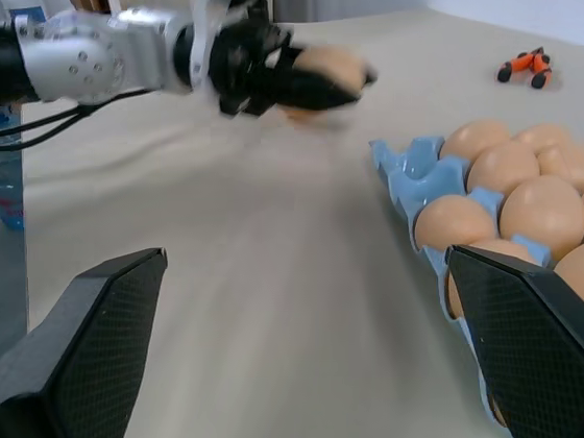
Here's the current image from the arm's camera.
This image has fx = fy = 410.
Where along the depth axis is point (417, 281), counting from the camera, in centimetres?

23.9 cm

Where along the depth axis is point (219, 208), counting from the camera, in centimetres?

30.1 cm

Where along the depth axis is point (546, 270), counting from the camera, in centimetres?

7.7 cm

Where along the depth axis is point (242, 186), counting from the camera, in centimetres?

32.4 cm

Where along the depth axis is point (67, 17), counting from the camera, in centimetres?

28.7 cm

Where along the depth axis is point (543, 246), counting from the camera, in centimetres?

20.6 cm

